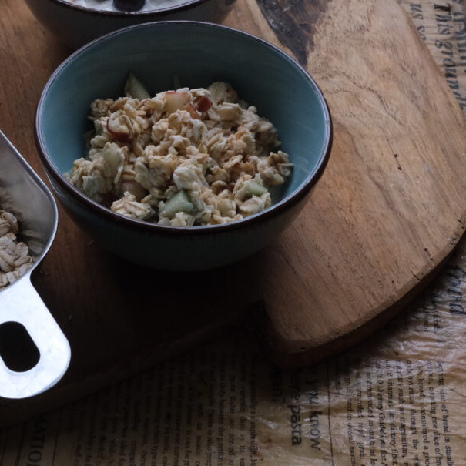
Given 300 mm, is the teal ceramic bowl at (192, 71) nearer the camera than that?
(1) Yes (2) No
2
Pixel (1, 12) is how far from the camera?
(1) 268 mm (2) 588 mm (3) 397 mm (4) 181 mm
2
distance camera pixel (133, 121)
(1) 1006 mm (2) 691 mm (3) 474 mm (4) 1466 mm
3
